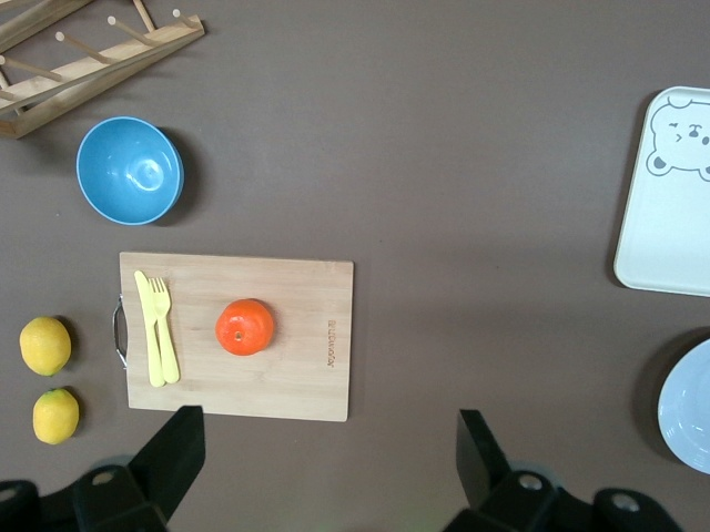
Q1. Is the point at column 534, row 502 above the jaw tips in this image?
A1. No.

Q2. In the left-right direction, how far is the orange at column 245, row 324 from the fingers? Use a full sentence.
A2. Seen from the wrist camera, the orange at column 245, row 324 is offset from the fingertips by 13.6 centimeters to the left.

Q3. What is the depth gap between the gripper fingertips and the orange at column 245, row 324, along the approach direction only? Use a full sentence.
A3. Along the tool axis, the orange at column 245, row 324 sits beyond the tool tip by 38.9 centimeters.

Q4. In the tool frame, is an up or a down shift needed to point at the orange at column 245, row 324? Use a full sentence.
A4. For pointing at the orange at column 245, row 324, the required vertical shift in gripper coordinates is down.

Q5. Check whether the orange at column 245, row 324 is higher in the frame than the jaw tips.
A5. Yes.

